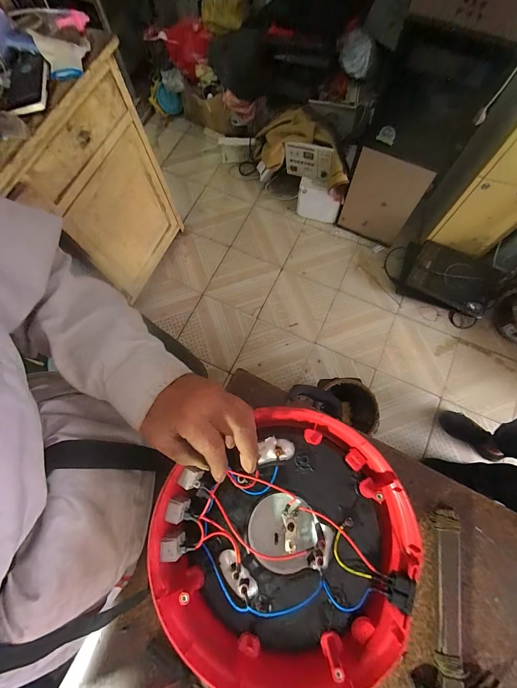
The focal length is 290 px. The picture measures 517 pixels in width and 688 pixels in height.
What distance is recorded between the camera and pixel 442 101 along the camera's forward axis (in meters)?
0.832

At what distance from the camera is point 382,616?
0.976 ft

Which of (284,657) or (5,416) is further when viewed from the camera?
(284,657)

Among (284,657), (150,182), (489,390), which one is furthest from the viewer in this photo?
(489,390)

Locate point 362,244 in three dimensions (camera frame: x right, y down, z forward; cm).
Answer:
(49.9, -48.2, 141.9)

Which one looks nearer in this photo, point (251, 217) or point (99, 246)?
point (99, 246)

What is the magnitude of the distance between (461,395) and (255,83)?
1540mm

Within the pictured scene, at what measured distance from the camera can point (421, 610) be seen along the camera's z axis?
431mm

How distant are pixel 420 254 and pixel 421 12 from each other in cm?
84.6

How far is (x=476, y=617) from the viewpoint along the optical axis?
424 millimetres

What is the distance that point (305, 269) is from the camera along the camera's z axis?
4.577 ft

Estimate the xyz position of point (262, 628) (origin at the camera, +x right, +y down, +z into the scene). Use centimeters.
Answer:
(0.5, 29.9, 30.8)

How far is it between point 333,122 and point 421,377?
112.7cm

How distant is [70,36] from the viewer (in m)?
0.681

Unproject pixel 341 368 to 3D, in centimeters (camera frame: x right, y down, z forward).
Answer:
(36.3, 10.6, 129.2)

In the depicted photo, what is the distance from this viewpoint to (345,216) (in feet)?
4.448

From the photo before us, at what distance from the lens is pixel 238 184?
4.831 feet

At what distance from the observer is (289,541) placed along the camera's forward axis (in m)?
0.320

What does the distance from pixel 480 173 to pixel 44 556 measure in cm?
145.9

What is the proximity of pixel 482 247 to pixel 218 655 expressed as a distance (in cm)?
158.0

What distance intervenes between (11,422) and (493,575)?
2.108 ft

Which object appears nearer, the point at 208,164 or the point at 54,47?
the point at 54,47

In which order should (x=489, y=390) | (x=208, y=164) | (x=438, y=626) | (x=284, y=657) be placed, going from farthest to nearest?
(x=208, y=164), (x=489, y=390), (x=438, y=626), (x=284, y=657)
